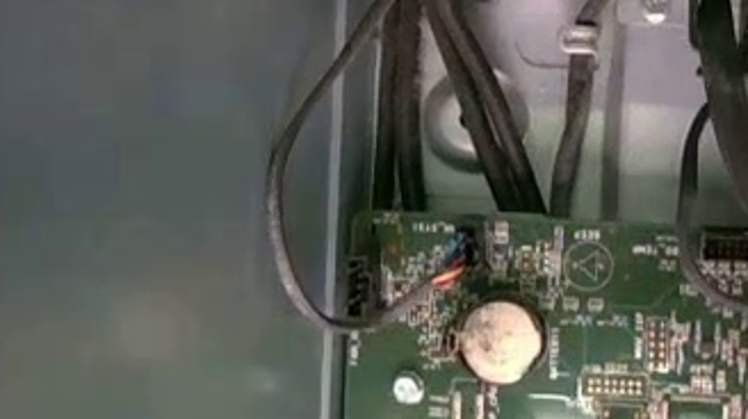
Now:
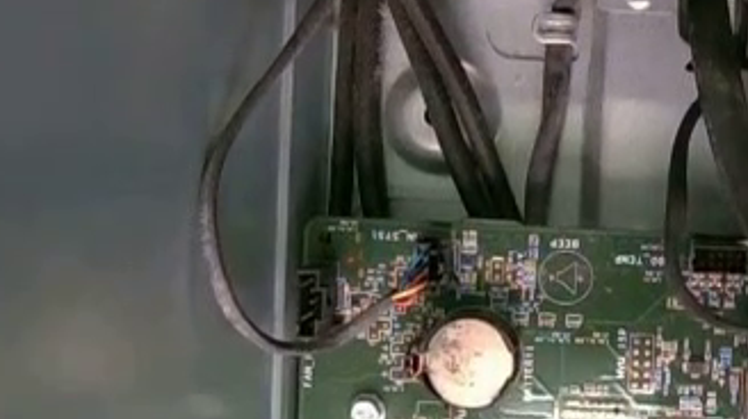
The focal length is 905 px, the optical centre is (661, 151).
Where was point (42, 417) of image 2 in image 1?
[144, 370]
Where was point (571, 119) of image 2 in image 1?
[593, 122]
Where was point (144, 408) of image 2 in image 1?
[220, 372]
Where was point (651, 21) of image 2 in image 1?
[665, 32]
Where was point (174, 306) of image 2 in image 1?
[244, 283]
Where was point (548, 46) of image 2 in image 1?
[572, 55]
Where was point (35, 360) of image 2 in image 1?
[139, 321]
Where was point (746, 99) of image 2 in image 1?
out of view
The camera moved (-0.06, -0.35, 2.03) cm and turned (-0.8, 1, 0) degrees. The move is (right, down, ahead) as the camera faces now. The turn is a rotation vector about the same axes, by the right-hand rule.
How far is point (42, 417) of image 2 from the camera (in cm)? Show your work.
Match in image 1: (144, 370)
Lens distortion: too large to triangulate
Depth by eye ≈ 12.3 cm
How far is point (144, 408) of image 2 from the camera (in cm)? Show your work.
Match in image 1: (220, 372)
Lens distortion: small
With the camera's turn undone = (220, 372) rotated by (0.8, -1, 0) degrees = (202, 361)
Shift in x = 202 - 144 = 58 px
Pixels from centre = 202 - 661 = -459 px
Depth = (focal length * move right - pixels from centre * move ahead) / shift = (905 * (-0.06) - (-459) * 2.03) / 58 = (-54.3 - (-931.77)) / 58 = 877.47 / 58 = 15.1 cm
